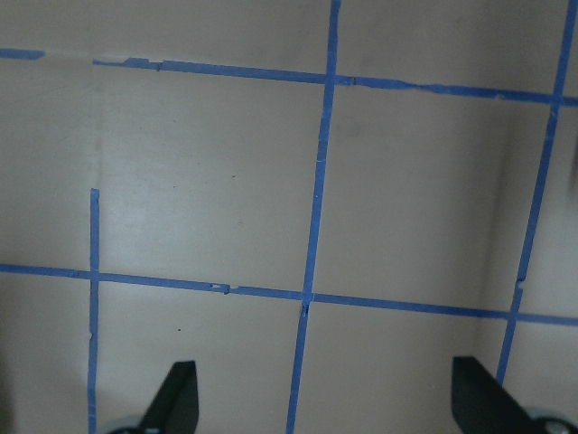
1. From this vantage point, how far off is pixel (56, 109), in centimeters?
44.9 centimeters
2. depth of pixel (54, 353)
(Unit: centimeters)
50.2 centimeters
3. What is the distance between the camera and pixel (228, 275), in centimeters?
47.9 centimeters
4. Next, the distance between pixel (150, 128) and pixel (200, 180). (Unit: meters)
0.075 meters
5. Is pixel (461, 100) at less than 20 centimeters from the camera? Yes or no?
no
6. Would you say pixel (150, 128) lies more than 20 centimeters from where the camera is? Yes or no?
yes
